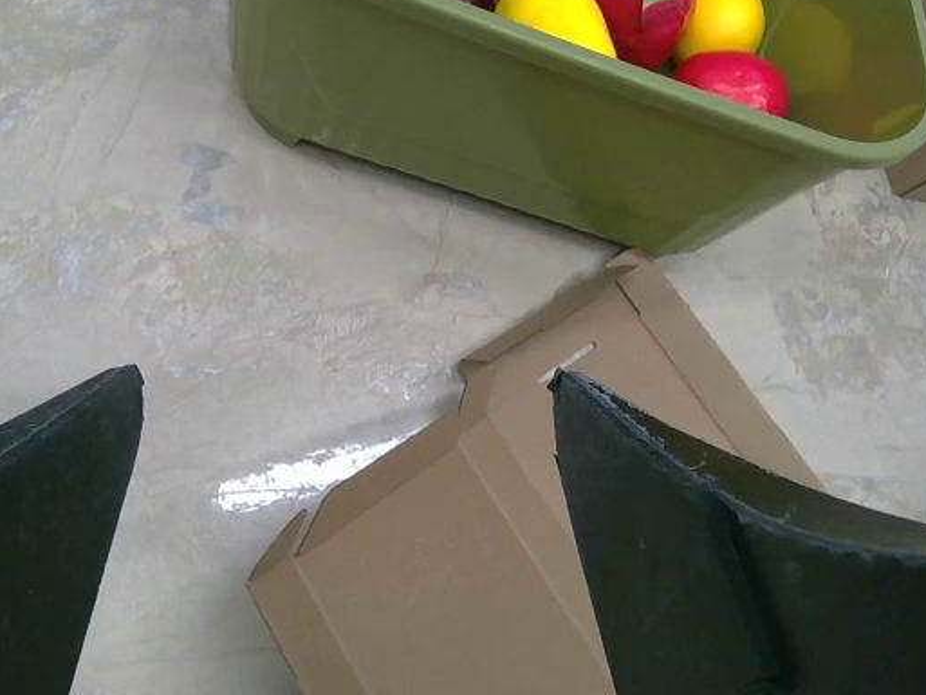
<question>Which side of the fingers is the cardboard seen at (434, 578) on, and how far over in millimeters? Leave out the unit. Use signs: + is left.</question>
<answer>-34</answer>
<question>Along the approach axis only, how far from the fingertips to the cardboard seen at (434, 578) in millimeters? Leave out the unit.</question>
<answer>39</answer>
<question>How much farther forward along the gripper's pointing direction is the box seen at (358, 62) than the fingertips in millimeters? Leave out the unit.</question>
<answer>223</answer>
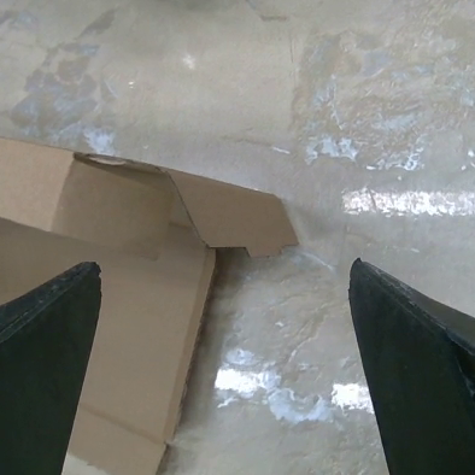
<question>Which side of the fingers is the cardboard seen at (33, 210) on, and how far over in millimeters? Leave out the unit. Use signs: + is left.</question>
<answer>+67</answer>
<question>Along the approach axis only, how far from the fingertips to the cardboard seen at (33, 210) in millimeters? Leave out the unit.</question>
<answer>26</answer>
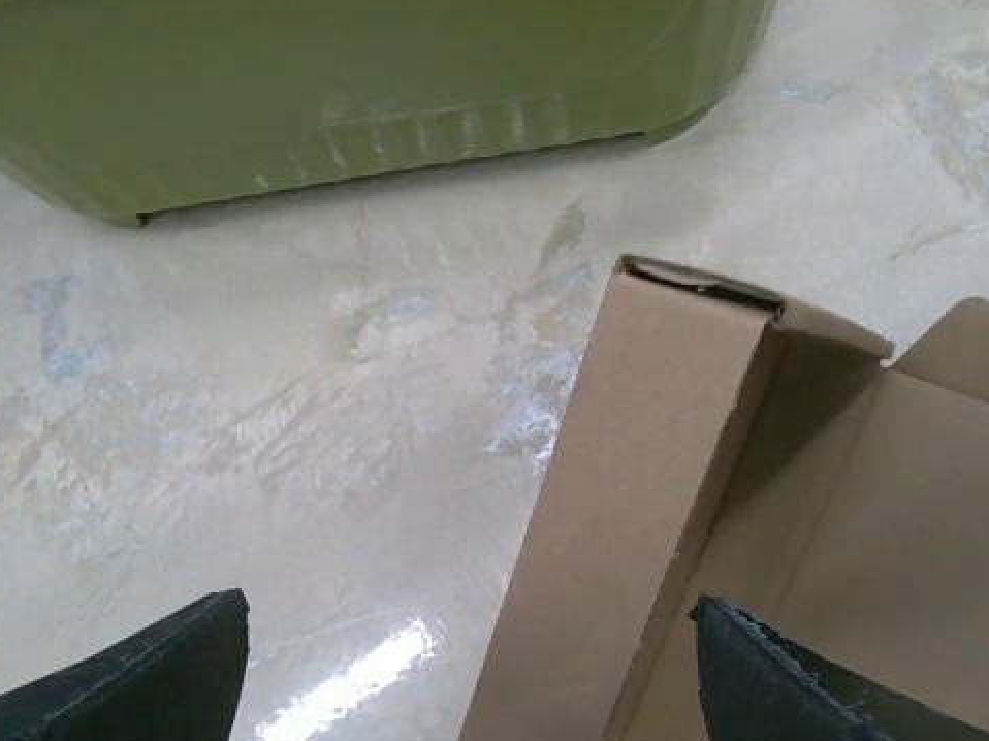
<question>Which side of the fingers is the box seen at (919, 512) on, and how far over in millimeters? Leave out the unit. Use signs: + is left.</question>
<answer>-133</answer>
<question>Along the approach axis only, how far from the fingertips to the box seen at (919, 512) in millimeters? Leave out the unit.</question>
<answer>74</answer>
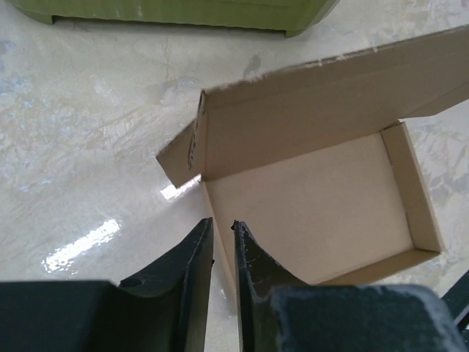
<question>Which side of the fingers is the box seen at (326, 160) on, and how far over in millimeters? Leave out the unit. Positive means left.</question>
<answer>-98</answer>
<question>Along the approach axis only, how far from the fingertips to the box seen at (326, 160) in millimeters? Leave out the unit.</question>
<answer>127</answer>
